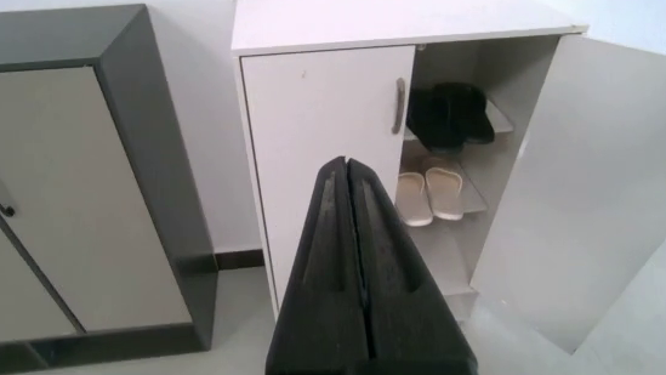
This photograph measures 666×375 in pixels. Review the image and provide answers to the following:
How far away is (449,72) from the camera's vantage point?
1.006 meters

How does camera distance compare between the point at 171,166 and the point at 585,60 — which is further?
the point at 171,166

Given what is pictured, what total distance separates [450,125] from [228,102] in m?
0.523

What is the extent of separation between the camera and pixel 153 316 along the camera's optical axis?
3.219 ft

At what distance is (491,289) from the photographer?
3.487ft

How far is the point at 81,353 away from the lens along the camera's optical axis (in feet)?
3.559

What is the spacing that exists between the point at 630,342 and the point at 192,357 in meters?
1.246

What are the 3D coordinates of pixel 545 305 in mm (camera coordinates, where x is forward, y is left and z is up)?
(959, -492, -274)

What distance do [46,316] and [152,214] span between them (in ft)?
1.466

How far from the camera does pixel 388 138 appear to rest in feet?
2.451

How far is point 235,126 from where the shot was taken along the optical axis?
1.022m

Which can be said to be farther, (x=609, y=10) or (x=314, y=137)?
(x=609, y=10)

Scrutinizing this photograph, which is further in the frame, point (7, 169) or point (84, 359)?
point (84, 359)

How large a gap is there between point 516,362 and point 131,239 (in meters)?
1.046

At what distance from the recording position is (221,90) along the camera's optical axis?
959 millimetres

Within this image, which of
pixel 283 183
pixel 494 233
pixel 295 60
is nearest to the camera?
pixel 295 60

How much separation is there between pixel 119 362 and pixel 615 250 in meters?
1.237

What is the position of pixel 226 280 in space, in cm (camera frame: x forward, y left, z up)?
(130.6, 35.2, -30.6)

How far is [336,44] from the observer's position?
620mm

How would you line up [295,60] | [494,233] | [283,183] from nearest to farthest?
[295,60]
[283,183]
[494,233]

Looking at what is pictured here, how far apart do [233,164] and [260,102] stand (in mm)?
474

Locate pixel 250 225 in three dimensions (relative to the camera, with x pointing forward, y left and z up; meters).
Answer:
(1.253, 0.260, -0.118)

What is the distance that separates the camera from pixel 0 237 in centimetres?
75.2
